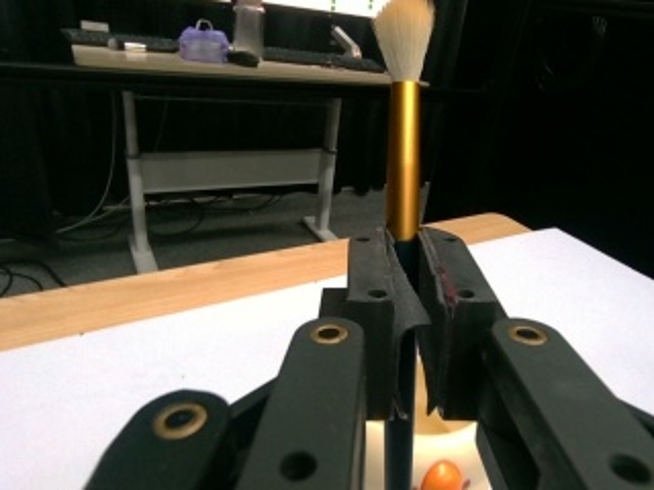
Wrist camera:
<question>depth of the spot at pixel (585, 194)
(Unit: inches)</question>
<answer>47.9 in</answer>
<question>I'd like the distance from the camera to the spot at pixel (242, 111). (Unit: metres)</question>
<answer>1.652 m</answer>
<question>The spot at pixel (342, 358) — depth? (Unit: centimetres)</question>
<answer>6.5 cm</answer>
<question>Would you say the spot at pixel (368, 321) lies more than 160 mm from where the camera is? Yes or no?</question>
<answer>No</answer>
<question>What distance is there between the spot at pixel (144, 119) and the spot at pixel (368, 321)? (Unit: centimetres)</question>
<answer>160.9 cm</answer>
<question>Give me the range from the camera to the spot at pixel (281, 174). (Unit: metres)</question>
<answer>1.820 m</answer>
